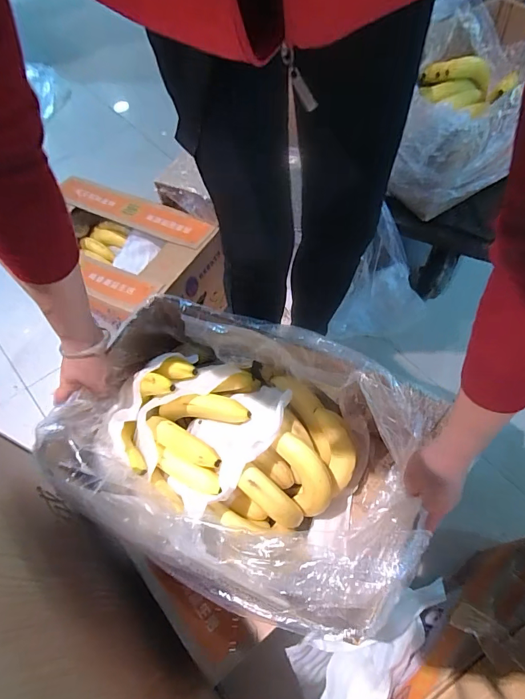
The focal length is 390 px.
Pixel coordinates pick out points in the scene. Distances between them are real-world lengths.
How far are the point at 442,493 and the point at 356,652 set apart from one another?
0.298 metres

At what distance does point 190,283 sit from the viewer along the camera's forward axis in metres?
0.957

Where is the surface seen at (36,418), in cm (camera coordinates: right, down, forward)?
(-59.8, 19.8, 106.2)

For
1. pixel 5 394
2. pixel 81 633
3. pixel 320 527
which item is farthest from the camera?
pixel 5 394

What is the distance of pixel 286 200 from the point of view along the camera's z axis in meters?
0.609

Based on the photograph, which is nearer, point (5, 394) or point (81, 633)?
point (81, 633)

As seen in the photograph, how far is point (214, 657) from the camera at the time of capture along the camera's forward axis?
507 millimetres

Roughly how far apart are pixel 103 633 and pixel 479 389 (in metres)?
0.509

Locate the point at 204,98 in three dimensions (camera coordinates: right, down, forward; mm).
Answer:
(-60, -266, 487)

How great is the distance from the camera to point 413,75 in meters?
0.541

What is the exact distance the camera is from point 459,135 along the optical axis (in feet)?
2.588

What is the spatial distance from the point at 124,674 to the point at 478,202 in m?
1.169

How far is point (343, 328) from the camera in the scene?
3.584 ft

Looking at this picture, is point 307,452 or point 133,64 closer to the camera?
point 307,452

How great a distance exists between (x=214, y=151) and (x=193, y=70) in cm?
7.9

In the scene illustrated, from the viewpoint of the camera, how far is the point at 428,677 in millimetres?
499

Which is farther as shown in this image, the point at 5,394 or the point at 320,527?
the point at 5,394

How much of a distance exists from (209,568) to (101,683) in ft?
0.502

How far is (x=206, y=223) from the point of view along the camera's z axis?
997 millimetres

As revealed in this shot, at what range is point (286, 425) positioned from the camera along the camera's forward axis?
0.540m

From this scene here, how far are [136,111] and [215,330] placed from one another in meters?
1.499

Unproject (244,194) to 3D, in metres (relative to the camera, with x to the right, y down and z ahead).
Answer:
(-0.020, -0.190, 0.549)

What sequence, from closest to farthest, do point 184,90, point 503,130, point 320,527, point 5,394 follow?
point 184,90 < point 320,527 < point 503,130 < point 5,394
